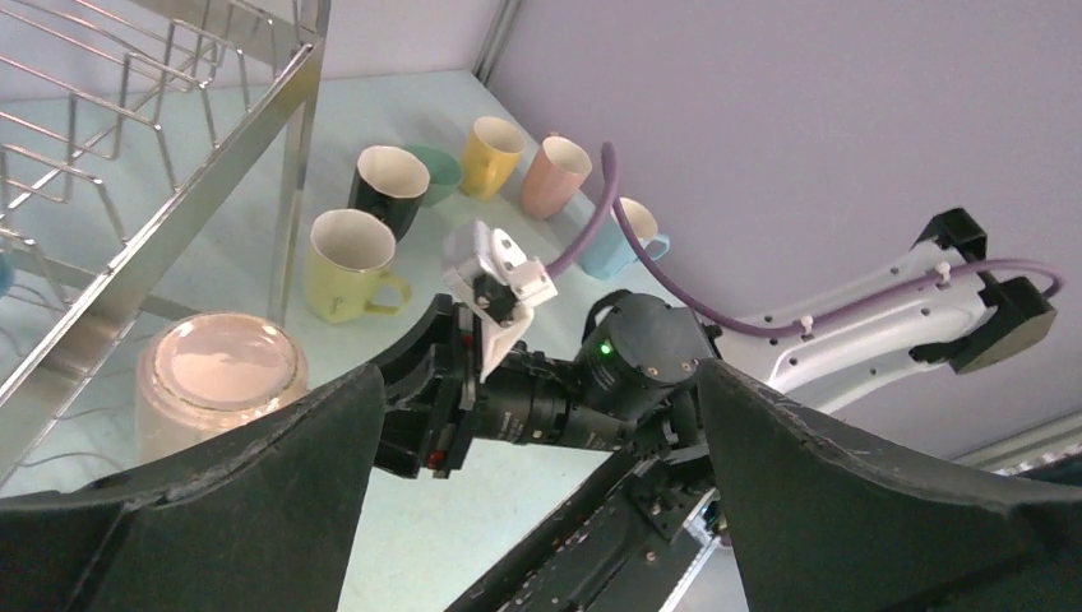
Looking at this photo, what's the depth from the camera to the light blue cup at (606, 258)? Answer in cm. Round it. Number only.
81
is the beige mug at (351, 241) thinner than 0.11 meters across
yes
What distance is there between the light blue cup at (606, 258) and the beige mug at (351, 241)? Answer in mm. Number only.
379
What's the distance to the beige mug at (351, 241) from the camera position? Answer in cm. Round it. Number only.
57
